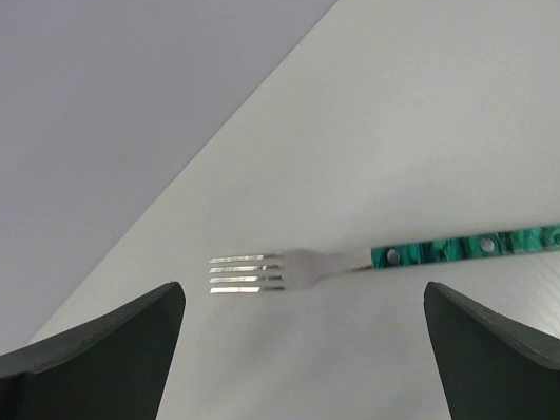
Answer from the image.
Listing them right to left as the camera sees them, which should I name first, the fork @ column 297, row 267 or the teal handle @ column 555, row 237?
the teal handle

From the viewpoint of someone facing the lens, which side is the fork @ column 297, row 267 on when compared to the teal handle @ column 555, row 237, left or right?
right

